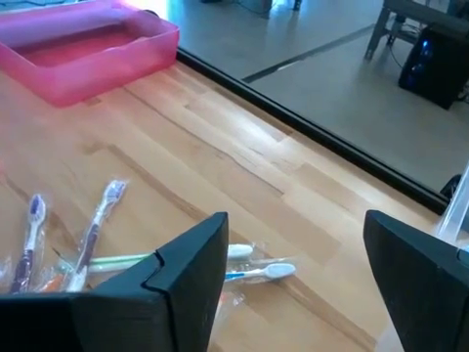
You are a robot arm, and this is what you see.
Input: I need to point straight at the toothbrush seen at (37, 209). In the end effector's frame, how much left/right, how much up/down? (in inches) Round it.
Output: left by 10 / down by 4
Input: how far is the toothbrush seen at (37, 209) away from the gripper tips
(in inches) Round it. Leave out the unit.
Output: 13
